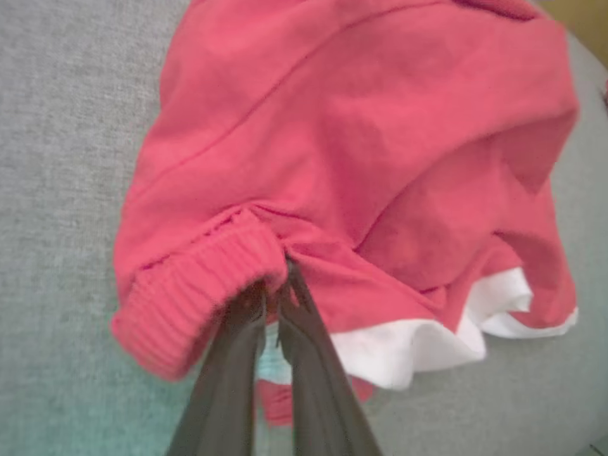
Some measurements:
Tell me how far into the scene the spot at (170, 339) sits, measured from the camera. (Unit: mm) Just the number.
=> 71
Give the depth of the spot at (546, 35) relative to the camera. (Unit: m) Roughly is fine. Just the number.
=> 0.12
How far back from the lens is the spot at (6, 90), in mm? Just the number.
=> 83
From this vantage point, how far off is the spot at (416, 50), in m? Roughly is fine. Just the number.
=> 0.10
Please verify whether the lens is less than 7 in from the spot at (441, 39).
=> yep
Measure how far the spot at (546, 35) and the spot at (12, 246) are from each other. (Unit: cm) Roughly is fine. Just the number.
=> 19
